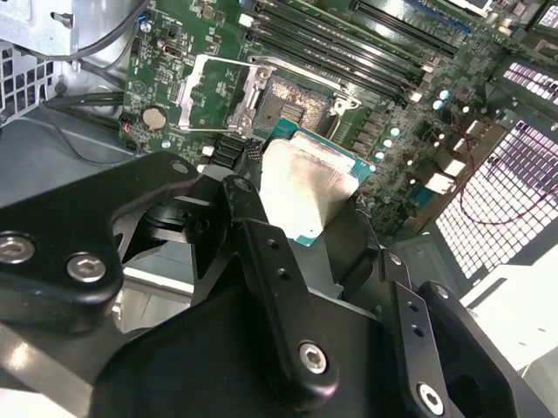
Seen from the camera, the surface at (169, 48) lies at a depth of 10.6 inches.
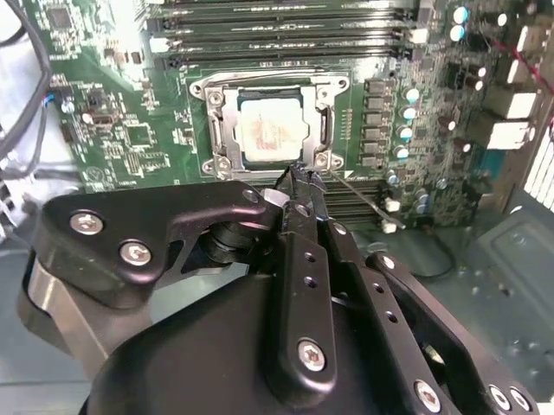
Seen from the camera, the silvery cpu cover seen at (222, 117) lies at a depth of 9.1 inches.
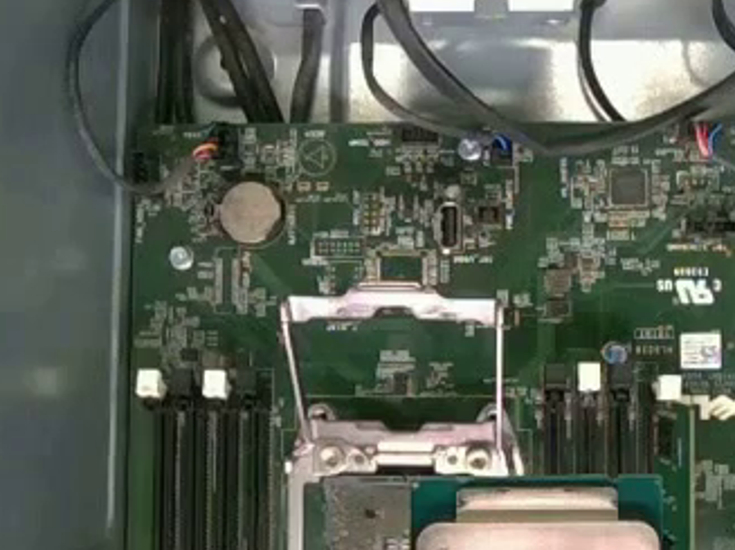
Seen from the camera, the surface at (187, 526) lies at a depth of 11.6 inches.
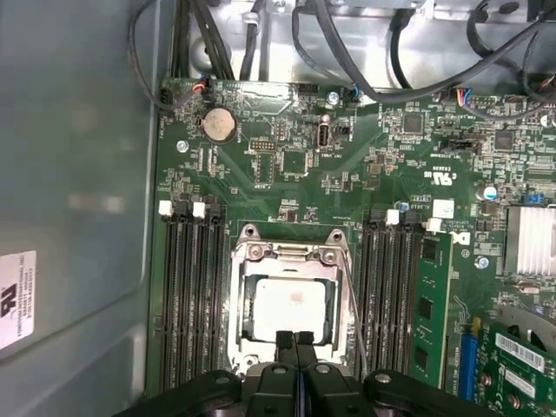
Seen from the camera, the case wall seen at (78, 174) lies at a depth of 5.7 inches.
